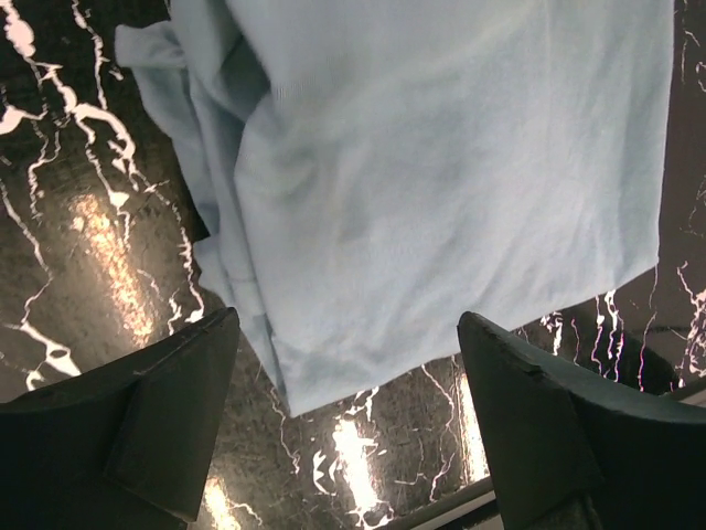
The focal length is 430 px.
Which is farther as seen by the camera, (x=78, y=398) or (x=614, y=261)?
(x=614, y=261)

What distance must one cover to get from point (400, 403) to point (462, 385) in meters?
0.05

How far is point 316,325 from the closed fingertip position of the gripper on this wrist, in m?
0.07

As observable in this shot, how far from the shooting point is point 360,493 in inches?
11.58

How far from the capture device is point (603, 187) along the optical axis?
0.832 feet

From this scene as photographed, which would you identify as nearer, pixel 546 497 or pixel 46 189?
pixel 546 497

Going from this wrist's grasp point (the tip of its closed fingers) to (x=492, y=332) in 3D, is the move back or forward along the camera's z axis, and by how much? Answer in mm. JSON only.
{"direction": "back", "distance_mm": 27}

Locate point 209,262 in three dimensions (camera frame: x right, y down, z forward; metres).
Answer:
(-0.066, -0.003, 0.195)

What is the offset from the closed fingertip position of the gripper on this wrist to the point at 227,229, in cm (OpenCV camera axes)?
(-5.2, -3.6, 3.4)

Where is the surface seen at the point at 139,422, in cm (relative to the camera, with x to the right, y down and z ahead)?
(-4.2, 3.0, 8.3)

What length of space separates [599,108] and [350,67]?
5.83 inches

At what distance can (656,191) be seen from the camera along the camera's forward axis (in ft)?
0.84

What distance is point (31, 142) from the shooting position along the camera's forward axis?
180 mm

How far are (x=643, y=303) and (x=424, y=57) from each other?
0.883 feet

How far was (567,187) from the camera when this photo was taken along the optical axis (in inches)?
9.66

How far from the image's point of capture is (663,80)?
0.24 metres

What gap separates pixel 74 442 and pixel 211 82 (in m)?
0.14

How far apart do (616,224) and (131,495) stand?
0.922 feet

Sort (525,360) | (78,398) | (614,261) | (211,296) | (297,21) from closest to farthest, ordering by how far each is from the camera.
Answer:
(78,398), (525,360), (297,21), (211,296), (614,261)

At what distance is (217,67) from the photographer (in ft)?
0.53

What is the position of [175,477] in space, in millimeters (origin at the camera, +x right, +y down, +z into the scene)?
(-42, 49, 99)

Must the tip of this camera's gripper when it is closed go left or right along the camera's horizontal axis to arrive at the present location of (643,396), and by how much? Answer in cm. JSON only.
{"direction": "right", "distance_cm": 5.6}

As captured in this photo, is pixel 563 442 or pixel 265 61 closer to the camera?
pixel 563 442

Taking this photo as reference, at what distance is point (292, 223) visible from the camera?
0.630ft

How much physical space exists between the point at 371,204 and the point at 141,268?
0.12 m

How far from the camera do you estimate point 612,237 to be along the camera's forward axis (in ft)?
0.86

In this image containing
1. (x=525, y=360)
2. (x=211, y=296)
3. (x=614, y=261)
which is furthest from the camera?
(x=614, y=261)
